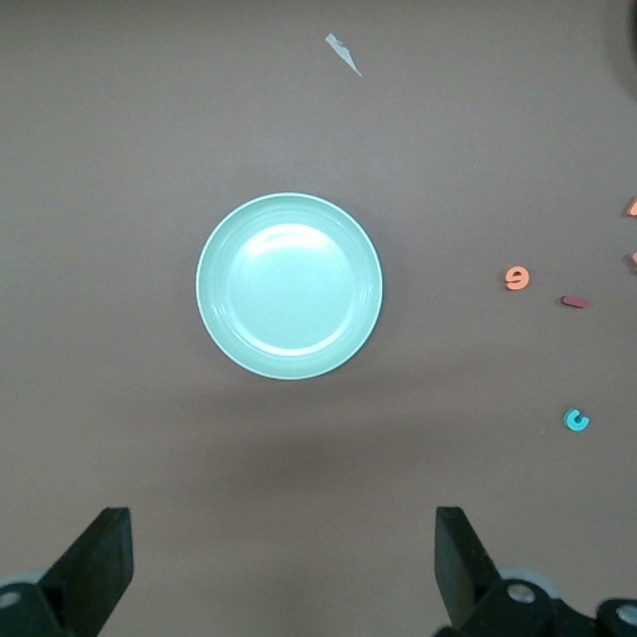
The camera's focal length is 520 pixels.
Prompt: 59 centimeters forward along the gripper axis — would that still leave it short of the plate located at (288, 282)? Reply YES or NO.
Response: NO

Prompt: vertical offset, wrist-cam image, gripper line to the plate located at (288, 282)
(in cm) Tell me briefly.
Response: Shift 7.3 centimeters up to line up.

